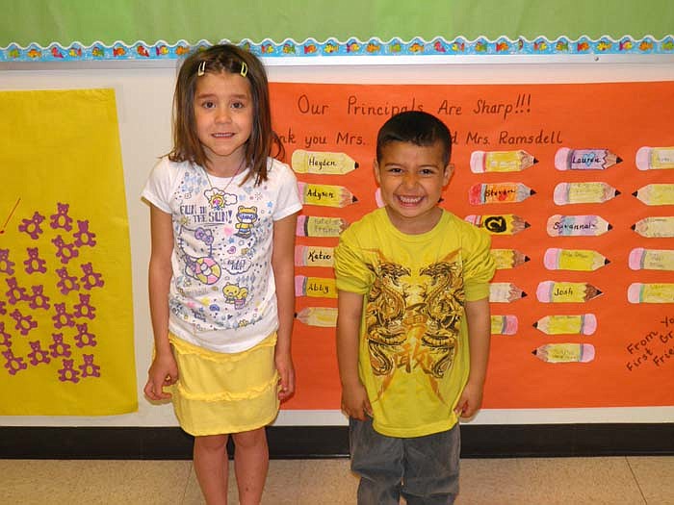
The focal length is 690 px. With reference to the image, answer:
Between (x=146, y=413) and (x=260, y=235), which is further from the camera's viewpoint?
(x=146, y=413)

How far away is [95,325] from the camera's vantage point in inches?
80.8

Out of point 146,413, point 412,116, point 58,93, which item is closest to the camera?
point 412,116

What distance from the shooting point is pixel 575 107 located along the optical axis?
185 cm

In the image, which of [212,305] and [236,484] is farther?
[236,484]

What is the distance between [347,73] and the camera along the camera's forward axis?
183cm

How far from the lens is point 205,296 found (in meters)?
1.60

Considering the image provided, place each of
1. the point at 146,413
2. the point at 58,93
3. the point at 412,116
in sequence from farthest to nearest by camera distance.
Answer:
the point at 146,413 > the point at 58,93 > the point at 412,116

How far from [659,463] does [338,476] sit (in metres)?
1.02

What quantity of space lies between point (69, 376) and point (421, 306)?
45.7 inches

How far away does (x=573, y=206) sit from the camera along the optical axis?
1.95 metres

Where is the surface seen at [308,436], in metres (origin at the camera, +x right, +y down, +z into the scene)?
(-0.09, 0.59, 2.21)

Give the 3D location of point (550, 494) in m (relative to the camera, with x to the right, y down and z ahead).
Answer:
(0.64, 0.73, 2.05)

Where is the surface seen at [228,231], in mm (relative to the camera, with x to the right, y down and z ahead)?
(-248, -49, 1572)

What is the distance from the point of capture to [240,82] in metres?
1.53

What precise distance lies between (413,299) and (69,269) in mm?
1039

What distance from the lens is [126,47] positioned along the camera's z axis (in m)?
1.77

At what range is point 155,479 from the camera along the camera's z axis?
2137 millimetres

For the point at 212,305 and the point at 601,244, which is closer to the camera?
the point at 212,305

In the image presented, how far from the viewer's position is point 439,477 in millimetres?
1733

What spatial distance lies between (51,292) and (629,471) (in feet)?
6.06

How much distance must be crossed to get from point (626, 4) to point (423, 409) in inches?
44.7

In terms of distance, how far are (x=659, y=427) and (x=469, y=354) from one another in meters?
0.90
